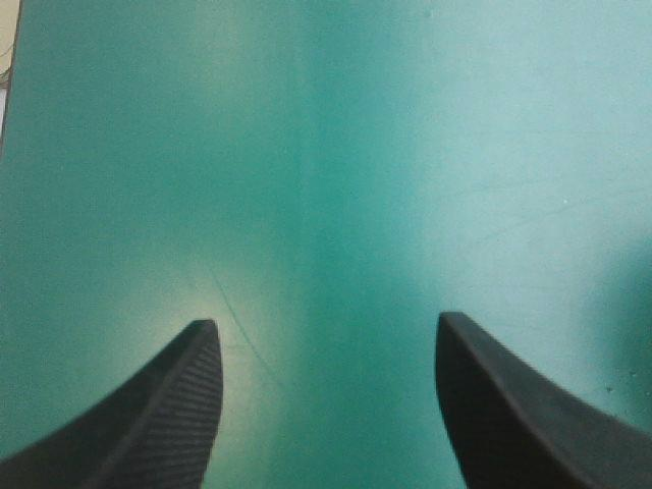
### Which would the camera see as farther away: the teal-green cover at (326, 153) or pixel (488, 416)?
the teal-green cover at (326, 153)

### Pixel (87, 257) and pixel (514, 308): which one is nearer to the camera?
pixel (514, 308)

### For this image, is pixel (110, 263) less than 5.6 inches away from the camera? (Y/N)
N

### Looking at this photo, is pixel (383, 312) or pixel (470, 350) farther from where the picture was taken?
pixel (383, 312)

